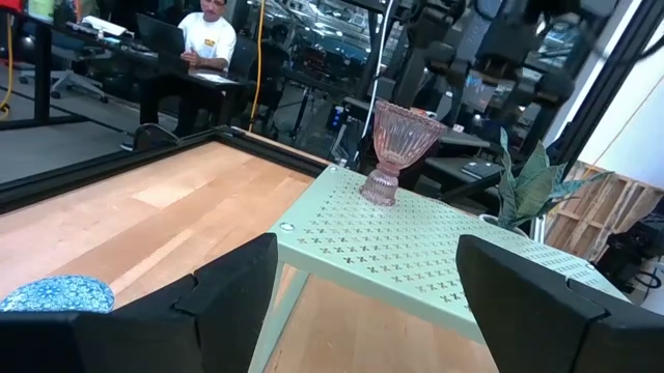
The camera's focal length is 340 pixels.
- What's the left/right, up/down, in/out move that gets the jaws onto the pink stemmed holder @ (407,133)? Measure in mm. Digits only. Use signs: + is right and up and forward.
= (52, 2, 198)
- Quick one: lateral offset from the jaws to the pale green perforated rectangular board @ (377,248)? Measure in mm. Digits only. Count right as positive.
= 19
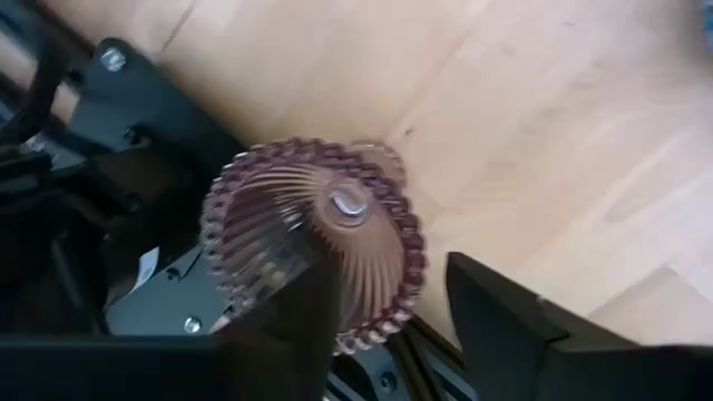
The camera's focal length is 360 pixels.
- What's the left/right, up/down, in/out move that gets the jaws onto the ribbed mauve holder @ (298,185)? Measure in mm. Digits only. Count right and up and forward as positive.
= (-30, 21, 17)
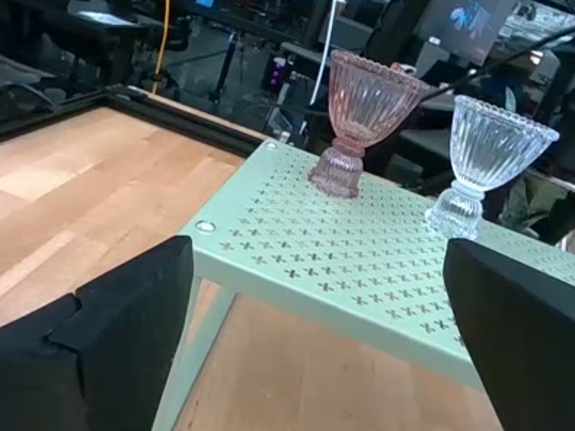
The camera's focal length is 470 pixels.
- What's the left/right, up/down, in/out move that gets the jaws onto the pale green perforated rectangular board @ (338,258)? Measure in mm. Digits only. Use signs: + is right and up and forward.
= (22, -66, 115)
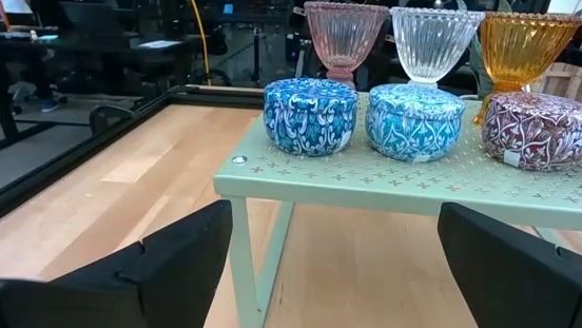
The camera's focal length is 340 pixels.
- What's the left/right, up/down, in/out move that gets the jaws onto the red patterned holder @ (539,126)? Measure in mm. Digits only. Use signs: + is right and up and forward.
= (130, 4, 99)
